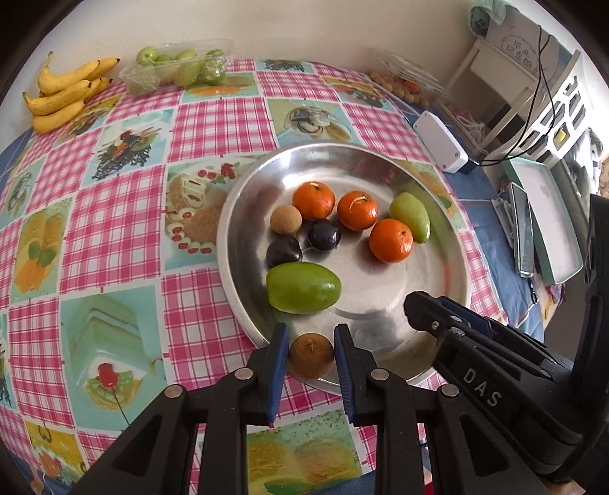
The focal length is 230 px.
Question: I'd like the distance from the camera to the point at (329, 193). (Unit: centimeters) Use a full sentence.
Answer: The depth of the point at (329, 193) is 19.1 centimeters.

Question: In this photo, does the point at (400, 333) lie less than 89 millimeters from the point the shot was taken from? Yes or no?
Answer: No.

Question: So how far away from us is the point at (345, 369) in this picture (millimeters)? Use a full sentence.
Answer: In this image, the depth of the point at (345, 369) is roughly 85 millimeters.

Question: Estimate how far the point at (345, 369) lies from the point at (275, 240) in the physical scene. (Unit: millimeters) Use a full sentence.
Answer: The Euclidean distance from the point at (275, 240) to the point at (345, 369) measures 120 millimeters.

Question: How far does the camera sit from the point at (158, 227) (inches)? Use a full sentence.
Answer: The estimated depth of the point at (158, 227) from the camera is 6.8 inches.

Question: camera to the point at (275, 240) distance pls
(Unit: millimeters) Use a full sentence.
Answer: The camera is separated from the point at (275, 240) by 179 millimeters.

